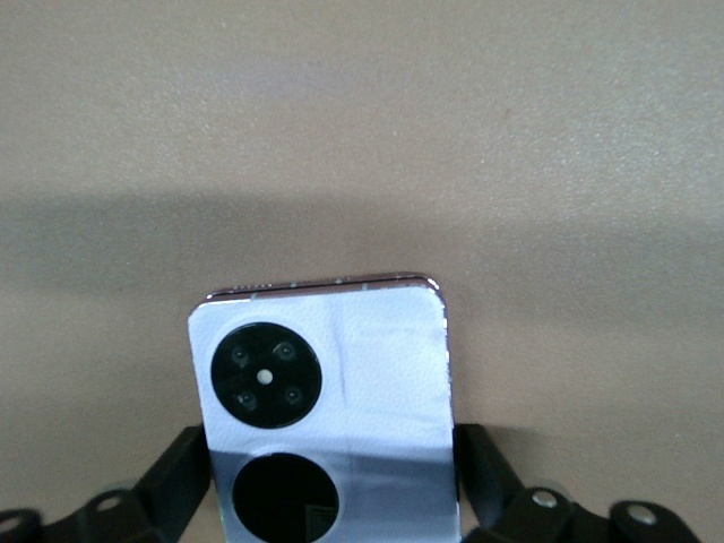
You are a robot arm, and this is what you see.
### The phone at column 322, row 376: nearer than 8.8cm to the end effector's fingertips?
Yes.

